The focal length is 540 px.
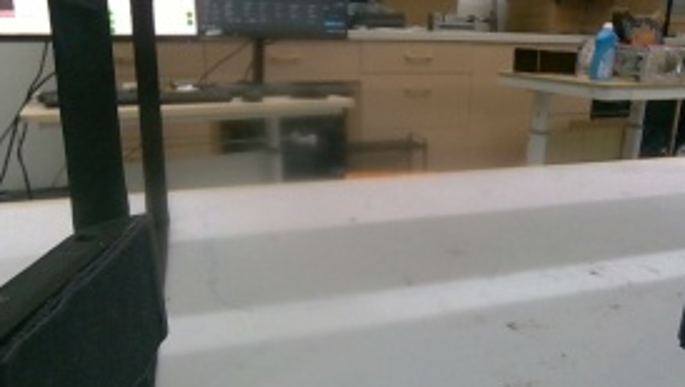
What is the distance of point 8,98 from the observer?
257.0 cm

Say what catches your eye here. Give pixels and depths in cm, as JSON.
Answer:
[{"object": "shelf leg", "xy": [93, 58], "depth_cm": 21.9}]

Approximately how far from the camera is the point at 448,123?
2.583m

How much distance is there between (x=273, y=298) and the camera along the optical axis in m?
0.380

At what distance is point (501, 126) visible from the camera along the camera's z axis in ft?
8.755

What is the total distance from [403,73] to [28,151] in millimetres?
1775

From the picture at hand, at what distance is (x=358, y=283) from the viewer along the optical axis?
402 millimetres

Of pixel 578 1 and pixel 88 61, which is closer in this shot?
pixel 88 61

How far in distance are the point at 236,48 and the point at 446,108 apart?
0.996m

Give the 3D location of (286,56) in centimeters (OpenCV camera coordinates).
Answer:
(-22.1, -54.6, 217.3)

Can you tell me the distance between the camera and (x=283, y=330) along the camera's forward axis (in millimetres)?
338

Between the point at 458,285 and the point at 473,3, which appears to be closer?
the point at 458,285

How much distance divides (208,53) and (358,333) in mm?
2052

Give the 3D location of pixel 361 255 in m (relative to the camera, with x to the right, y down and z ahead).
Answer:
(0.016, 0.052, 0.449)

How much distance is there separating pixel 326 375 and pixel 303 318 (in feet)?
0.212

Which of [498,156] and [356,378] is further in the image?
[498,156]

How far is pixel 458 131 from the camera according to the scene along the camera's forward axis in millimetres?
2619

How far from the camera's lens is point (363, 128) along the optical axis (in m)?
2.431
